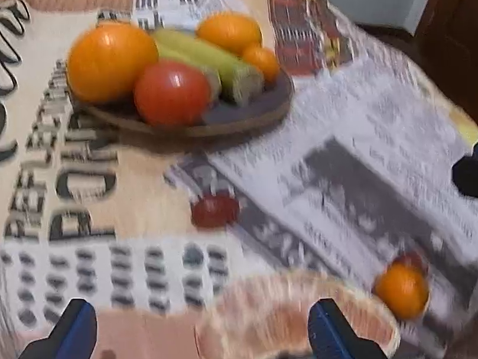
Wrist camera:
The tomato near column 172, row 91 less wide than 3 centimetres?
No
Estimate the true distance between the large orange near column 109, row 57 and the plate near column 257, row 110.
Roughly 12.2 centimetres
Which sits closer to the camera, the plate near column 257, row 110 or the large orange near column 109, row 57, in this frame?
The large orange
